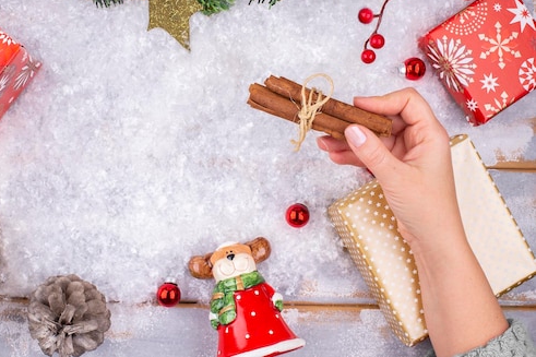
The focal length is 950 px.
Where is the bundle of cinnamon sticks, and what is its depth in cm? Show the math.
Location: (325, 117)
Endpoints: (249, 91), (390, 130)
Size in the image = sqrt((390 - 249)**2 + (130 - 91)**2) = 146 px
Actual size ~ 12.6 cm
Distance from the camera = focal length * actual size / size in the image = 950 * 12.6 / 146 = 82.0 cm
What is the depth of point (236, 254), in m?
0.860
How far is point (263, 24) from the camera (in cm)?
92.6
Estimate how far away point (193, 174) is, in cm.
92.1
